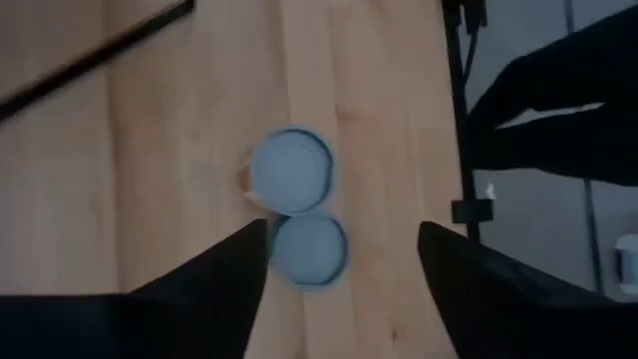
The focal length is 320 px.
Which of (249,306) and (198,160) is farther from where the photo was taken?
(198,160)

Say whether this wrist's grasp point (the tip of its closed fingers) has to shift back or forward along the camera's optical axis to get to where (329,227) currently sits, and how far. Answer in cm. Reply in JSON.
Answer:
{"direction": "forward", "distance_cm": 15.5}

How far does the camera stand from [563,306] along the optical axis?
0.180ft

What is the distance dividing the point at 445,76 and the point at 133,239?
34.8 cm

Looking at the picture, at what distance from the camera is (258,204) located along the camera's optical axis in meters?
0.245

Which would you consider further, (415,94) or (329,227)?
(415,94)

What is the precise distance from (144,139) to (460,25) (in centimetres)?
34.7

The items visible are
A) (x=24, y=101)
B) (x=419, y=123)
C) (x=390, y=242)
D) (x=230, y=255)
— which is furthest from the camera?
(x=419, y=123)

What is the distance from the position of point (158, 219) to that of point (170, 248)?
0.024 meters

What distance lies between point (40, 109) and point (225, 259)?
0.762ft

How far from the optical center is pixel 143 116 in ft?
0.794

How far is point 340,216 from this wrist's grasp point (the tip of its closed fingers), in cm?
19.2

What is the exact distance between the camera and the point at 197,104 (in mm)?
258

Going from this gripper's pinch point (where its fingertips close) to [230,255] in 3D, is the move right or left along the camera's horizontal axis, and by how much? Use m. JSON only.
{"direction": "left", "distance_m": 0.031}

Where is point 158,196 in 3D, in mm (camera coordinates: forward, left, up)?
(242, 123, -11)

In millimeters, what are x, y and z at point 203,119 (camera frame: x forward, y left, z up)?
(259, 94, 51)

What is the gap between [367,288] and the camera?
0.306 metres

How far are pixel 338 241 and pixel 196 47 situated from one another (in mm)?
196

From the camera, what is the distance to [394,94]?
1.100ft

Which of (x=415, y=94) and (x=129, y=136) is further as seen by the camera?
(x=415, y=94)

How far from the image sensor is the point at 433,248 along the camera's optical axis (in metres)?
0.097

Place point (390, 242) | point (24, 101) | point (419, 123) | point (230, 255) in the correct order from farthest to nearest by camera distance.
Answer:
point (419, 123) > point (390, 242) > point (24, 101) > point (230, 255)

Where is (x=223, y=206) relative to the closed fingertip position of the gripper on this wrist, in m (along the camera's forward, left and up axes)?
(0.151, 0.089, 0.000)

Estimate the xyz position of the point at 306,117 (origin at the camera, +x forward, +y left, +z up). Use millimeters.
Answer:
(294, 13, 60)

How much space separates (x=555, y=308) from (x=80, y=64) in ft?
0.966

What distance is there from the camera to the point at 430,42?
1.179 ft

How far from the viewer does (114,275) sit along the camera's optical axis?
22.7cm
